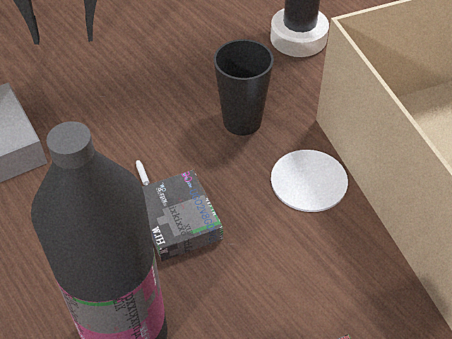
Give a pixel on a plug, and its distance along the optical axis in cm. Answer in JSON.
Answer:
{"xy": [142, 173], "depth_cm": 81.3}

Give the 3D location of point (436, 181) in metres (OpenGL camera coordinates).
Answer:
(0.204, -0.012, -0.631)

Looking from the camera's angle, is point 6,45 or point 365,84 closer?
point 365,84

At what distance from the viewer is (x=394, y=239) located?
0.757m

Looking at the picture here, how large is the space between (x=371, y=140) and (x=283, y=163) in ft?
0.422

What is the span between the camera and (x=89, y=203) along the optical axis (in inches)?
18.34

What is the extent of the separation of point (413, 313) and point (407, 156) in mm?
172

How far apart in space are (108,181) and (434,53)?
552 mm

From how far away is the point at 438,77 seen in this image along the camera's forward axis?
0.902 meters

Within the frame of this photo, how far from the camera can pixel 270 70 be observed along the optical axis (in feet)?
2.579

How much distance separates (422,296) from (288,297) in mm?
147

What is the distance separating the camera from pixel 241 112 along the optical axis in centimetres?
82.2

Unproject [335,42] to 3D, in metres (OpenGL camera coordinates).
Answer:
(0.127, 0.147, -0.753)

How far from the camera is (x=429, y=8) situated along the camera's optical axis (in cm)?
78.9

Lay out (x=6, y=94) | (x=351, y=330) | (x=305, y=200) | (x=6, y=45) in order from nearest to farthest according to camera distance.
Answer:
(x=351, y=330) → (x=305, y=200) → (x=6, y=94) → (x=6, y=45)

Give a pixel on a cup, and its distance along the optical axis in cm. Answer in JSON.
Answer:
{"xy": [243, 91], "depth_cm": 78.7}

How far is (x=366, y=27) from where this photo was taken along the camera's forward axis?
77.4cm

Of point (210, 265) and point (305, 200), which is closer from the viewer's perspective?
point (210, 265)

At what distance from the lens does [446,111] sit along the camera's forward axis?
884 mm
